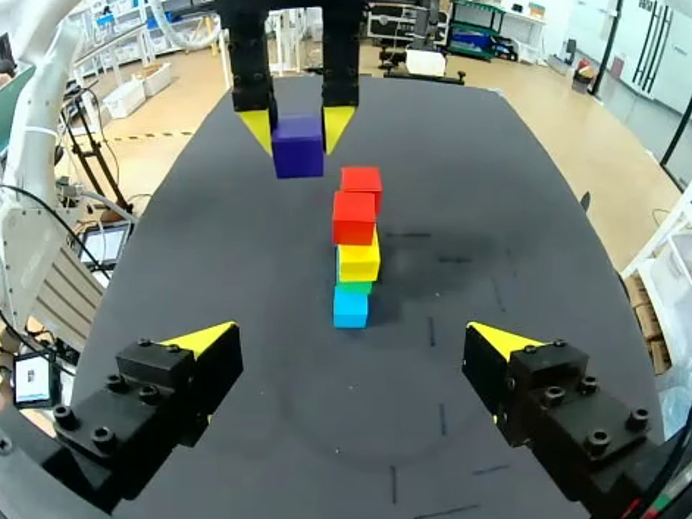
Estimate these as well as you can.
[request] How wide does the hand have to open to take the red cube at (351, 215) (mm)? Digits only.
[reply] 31
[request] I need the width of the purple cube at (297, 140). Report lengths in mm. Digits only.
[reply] 30
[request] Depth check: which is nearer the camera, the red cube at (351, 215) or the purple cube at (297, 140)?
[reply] purple cube
